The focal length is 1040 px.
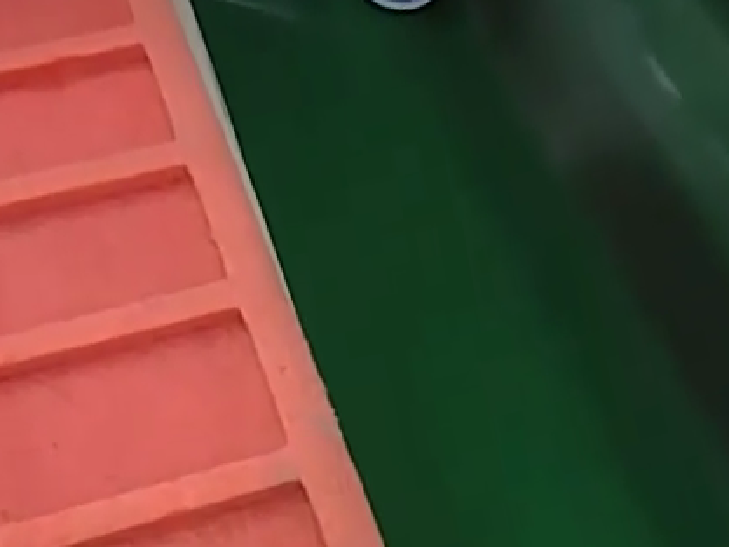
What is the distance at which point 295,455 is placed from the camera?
1.435 ft

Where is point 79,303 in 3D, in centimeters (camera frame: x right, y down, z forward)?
(-13.3, 1.4, 47.1)

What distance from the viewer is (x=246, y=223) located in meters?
0.504

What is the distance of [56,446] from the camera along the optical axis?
0.440 metres

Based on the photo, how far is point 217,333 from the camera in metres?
0.478

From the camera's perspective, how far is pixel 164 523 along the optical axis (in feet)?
1.388

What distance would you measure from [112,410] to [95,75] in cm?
19.9

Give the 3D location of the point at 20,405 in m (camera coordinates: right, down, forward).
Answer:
(-0.153, 0.058, 0.445)

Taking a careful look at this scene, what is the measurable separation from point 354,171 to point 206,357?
0.919ft

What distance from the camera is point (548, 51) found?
1152mm

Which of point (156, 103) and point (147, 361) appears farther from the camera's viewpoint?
point (156, 103)

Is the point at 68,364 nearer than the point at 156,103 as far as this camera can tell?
Yes

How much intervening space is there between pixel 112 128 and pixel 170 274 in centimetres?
9.4

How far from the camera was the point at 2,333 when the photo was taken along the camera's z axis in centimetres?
45.9

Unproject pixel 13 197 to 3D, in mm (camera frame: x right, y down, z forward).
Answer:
(-175, -37, 503)

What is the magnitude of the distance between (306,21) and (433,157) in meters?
0.124

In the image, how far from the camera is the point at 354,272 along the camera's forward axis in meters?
0.750

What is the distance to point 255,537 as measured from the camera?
1.400 ft

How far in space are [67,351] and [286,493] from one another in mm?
120

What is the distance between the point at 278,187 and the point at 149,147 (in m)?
0.204
